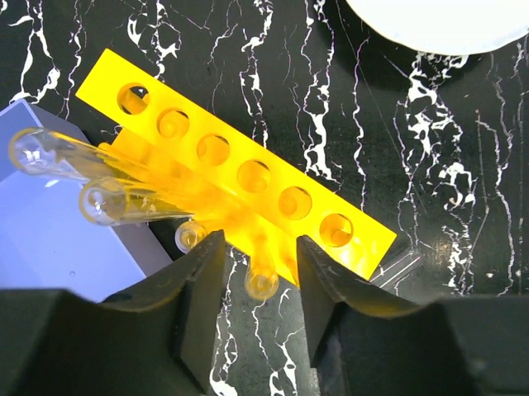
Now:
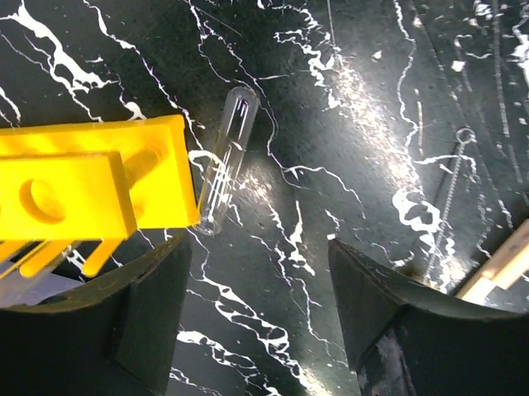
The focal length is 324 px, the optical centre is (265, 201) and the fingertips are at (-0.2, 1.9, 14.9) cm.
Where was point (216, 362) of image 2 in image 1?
out of view
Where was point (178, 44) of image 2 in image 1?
[390, 192]
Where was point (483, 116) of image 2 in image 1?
out of view
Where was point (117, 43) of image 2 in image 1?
[357, 167]
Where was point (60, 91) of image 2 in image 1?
[301, 163]
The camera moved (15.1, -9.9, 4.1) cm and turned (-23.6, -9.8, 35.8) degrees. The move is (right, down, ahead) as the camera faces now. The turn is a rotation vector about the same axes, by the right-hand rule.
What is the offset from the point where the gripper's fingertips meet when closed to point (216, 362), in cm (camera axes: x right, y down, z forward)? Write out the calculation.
Match in image 1: out of view, so can't triangulate
Depth ≈ 29.8 cm
Right of the camera ≈ -4.6 cm
Down from the camera ≈ 15.1 cm
From the fingertips = (right, down, depth) - fingertips = (-4.6, 15.1, 29.8) - (-0.2, 1.9, 14.9) = (-4.4, 13.2, 14.9) cm
Between the fingers? no
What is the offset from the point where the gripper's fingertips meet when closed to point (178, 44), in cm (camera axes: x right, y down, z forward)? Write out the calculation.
Match in image 1: (390, 192)
Lens distortion: small
Corrected for the turn = (390, 192) rotated by (23.6, 9.8, -35.8) degrees = (398, -65)
Shift in x = 398 - 178 = 220 px
Pixels from centre = 398 - 265 = 133 px
Depth = (focal length * move right - pixels from centre * move ahead) / shift = (324 * 15.1 - 133 * 4.1) / 220 = (4892.4 - 545.3) / 220 = 4347.1 / 220 = 19.8 cm
Right of the camera ≈ -5.3 cm
Down from the camera ≈ -9.7 cm
From the fingertips = (right, down, depth) - fingertips = (-5.3, -9.7, 19.8) - (-0.2, 1.9, 14.9) = (-5.1, -11.6, 4.9) cm
Between the fingers? no
